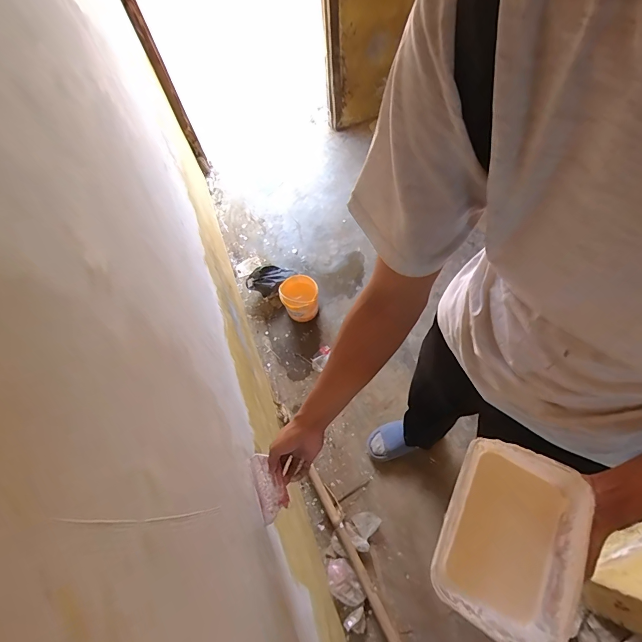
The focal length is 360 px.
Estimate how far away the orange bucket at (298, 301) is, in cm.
150.9
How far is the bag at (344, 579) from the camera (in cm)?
113.8
